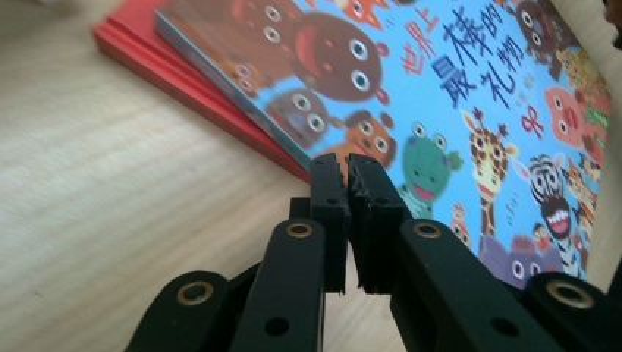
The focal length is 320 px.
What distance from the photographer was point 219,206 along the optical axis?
4.83 inches

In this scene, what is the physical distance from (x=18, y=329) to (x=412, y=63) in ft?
0.60

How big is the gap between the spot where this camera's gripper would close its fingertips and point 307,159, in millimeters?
19

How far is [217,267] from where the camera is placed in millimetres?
118

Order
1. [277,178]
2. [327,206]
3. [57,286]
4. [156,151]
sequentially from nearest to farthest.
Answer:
[327,206], [57,286], [156,151], [277,178]

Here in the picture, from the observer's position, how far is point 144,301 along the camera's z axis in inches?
4.12

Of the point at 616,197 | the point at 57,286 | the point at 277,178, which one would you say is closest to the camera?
the point at 57,286

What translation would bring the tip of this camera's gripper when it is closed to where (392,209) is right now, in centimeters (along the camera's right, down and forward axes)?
(0.9, 0.6, -3.7)

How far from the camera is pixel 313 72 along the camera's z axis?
131 millimetres

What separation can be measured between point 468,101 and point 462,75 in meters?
0.02

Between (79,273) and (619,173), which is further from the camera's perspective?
(619,173)

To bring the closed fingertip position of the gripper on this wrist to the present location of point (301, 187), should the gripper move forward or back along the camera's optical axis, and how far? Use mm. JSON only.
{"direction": "forward", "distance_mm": 29}

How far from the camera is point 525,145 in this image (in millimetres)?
196

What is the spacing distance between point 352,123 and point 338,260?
73 mm

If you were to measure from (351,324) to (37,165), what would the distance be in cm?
13.0

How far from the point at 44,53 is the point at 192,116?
0.166 ft

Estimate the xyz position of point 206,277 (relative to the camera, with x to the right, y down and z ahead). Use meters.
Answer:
(-0.020, 0.020, 0.061)

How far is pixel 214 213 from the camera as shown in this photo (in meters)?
0.12

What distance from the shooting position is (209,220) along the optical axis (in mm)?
120

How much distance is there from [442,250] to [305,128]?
0.243 feet

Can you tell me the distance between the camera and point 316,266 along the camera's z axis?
0.198ft

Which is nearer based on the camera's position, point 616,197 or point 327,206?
point 327,206

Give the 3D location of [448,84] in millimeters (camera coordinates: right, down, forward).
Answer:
(74, -50, 172)

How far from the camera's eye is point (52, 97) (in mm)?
105

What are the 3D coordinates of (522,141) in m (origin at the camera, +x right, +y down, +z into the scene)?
(0.131, -0.021, 0.196)

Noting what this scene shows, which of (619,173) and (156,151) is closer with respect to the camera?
(156,151)

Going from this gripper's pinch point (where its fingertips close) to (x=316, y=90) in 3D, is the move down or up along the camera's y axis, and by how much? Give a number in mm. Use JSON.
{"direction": "up", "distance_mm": 37}
